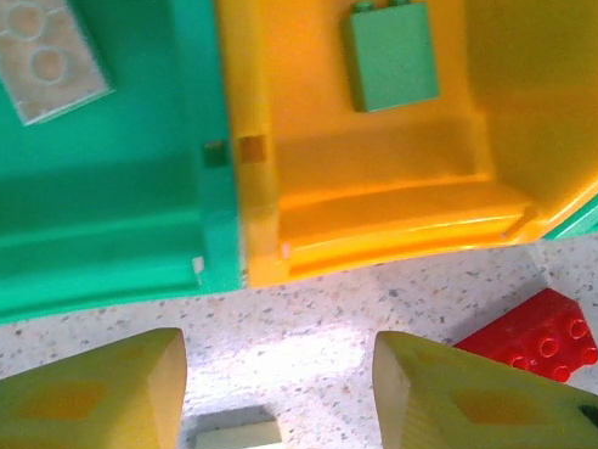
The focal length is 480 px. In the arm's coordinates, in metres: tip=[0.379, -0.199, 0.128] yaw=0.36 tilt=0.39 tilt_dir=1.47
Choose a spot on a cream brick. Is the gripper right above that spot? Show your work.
Cream brick: at (20, 34)
Where the gripper would land: (246, 266)
Gap right in the image ≈ -0.073 m
Gap up in the image ≈ 0.076 m
Image right, in the arm's axes = (cos(yaw), sin(yaw)) = (cos(0.36), sin(0.36)) = (0.936, 0.352)
Image up, in the arm's axes = (-sin(yaw), cos(yaw)) = (-0.352, 0.936)
Move = gap right × image right + gap up × image up = -0.073 × (0.936, 0.352) + 0.076 × (-0.352, 0.936) = (-0.095, 0.045) m
Target = tip + move = (0.379, -0.199) + (-0.095, 0.045) = (0.284, -0.154) m
Length of the move = √((-0.095)² + 0.045²) = 0.105 m
Lined up (within 0.02 m)? 0.105 ≥ 0.02, so no
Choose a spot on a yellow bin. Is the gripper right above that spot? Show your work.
Yellow bin: at (370, 207)
Where the gripper would land: (246, 266)
Gap right in the image ≈ 0.050 m
Gap up in the image ≈ 0.013 m
Image right, in the arm's axes = (cos(yaw), sin(yaw)) = (cos(0.36), sin(0.36)) = (0.936, 0.352)
Image up, in the arm's axes = (-sin(yaw), cos(yaw)) = (-0.352, 0.936)
Move = gap right × image right + gap up × image up = 0.050 × (0.936, 0.352) + 0.013 × (-0.352, 0.936) = (0.042, 0.030) m
Target = tip + move = (0.379, -0.199) + (0.042, 0.030) = (0.421, -0.169) m
Length of the move = √(0.042² + 0.030²) = 0.052 m
Lined up (within 0.02 m)? 0.052 ≥ 0.02, so no
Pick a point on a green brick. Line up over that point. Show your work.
Green brick: at (390, 52)
Where the gripper would land: (246, 266)
Gap right in the image ≈ 0.060 m
Gap up in the image ≈ 0.072 m
Image right, in the arm's axes = (cos(yaw), sin(yaw)) = (cos(0.36), sin(0.36)) = (0.936, 0.352)
Image up, in the arm's axes = (-sin(yaw), cos(yaw)) = (-0.352, 0.936)
Move = gap right × image right + gap up × image up = 0.060 × (0.936, 0.352) + 0.072 × (-0.352, 0.936) = (0.031, 0.089) m
Target = tip + move = (0.379, -0.199) + (0.031, 0.089) = (0.410, -0.110) m
Length of the move = √(0.031² + 0.089²) = 0.094 m
Already lined up (within 0.02 m)? 0.094 ≥ 0.02, so no
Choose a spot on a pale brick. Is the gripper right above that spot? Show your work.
Pale brick: at (236, 448)
Where the gripper would land: (246, 266)
Gap right in the image ≈ 0.000 m
Gap up in the image ≈ -0.095 m
Image right, in the arm's axes = (cos(yaw), sin(yaw)) = (cos(0.36), sin(0.36)) = (0.936, 0.352)
Image up, in the arm's axes = (-sin(yaw), cos(yaw)) = (-0.352, 0.936)
Move = gap right × image right + gap up × image up = 0.000 × (0.936, 0.352) + (-0.095) × (-0.352, 0.936) = (0.033, -0.089) m
Target = tip + move = (0.379, -0.199) + (0.033, -0.089) = (0.412, -0.288) m
Length of the move = √(0.033² + (-0.089)²) = 0.095 m
Lined up (within 0.02 m)? 0.095 ≥ 0.02, so no
